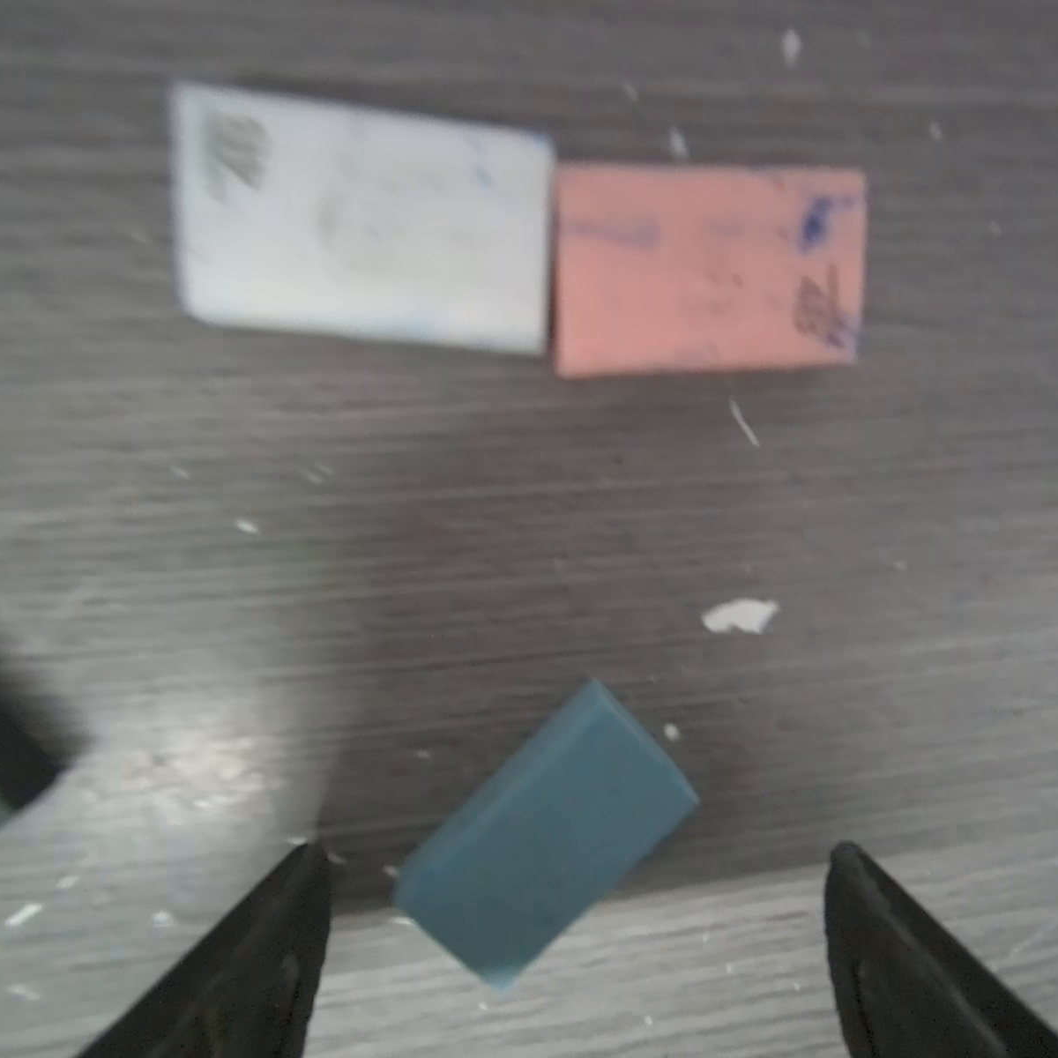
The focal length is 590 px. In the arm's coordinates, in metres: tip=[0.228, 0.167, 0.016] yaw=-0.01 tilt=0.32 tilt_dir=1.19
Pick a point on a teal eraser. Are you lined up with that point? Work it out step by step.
Teal eraser: pixel (546, 833)
Where the gripper would land: (597, 869)
Offset right in the picture ≈ -0.009 m
Offset up in the picture ≈ 0.008 m
Picture right, in the arm's axes = (cos(yaw), sin(yaw)) = (cos(-0.01), sin(-0.01)) = (1.000, -0.010)
Picture up, in the arm's axes = (-sin(yaw), cos(yaw)) = (0.010, 1.000)
Move = offset right * picture right + offset up * picture up = -0.009 * (1.000, -0.010) + 0.008 * (0.010, 1.000) = (-0.009, 0.008) m
Target = tip + move = (0.228, 0.167) + (-0.009, 0.008) = (0.219, 0.175) m
Length of the move = sqrt((-0.009)^2 + 0.008^2) = 0.012 m
Lined up (within 0.02 m)? 0.012 < 0.02, so yes
